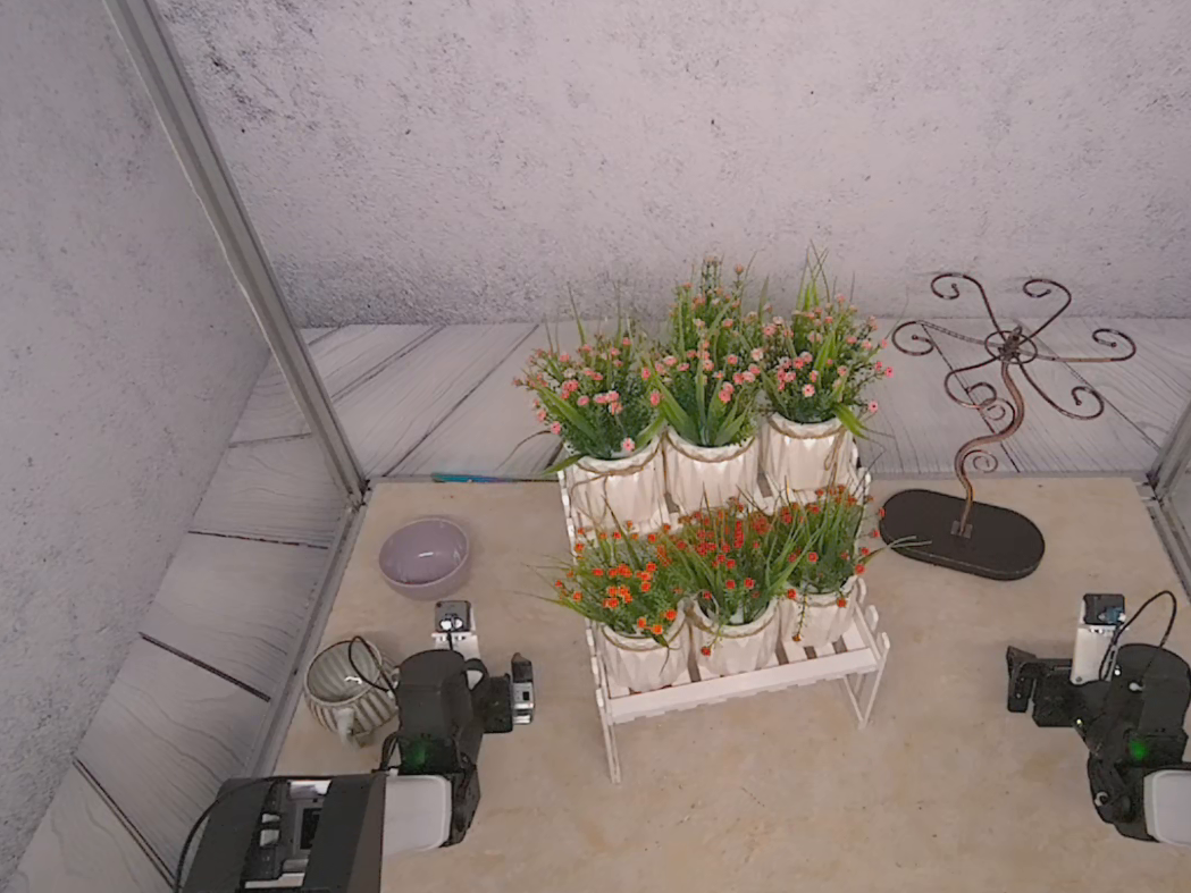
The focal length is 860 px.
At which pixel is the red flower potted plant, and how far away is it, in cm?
(820, 597), 83.2 cm
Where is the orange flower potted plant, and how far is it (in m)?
(629, 582), 0.758 m
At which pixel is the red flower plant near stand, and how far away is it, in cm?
(729, 563), 76.6 cm
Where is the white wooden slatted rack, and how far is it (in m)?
(852, 665), 0.880 m
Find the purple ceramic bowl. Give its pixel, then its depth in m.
(424, 559), 1.116 m
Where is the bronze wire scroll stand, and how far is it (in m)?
(940, 531), 1.141 m
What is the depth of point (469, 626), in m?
0.851
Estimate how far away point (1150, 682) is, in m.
0.718
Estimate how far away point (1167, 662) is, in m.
0.748
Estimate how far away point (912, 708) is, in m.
0.998
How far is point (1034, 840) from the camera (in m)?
0.894
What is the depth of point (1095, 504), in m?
1.209
